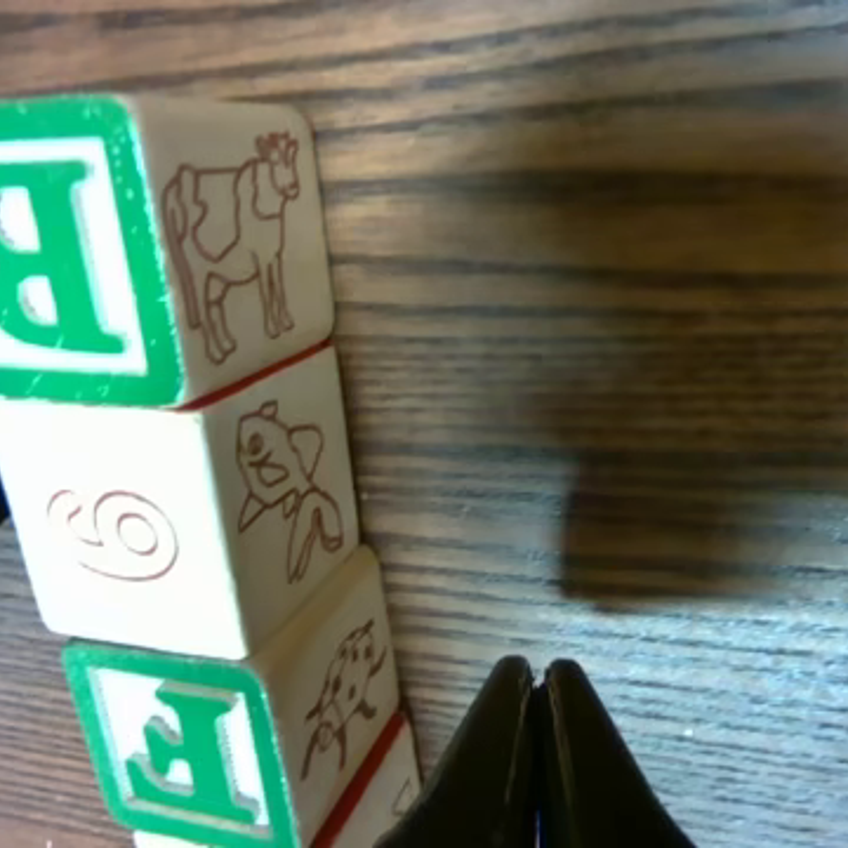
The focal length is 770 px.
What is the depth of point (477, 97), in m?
0.089
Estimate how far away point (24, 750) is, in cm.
15.3
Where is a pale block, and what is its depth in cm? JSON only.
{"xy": [182, 509], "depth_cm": 8.2}
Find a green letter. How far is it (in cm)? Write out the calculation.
Pixel: (48, 177)
Edges: (13, 163), (53, 347)
Size in pixels = √((53 − 13)² + (347 − 163)²) = 188 px
Actual size ≈ 1.8 cm
Distance = focal length × actual size ÷ size in pixels = 770 × 1.8 ÷ 188 = 7.4 cm
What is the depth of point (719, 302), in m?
0.090
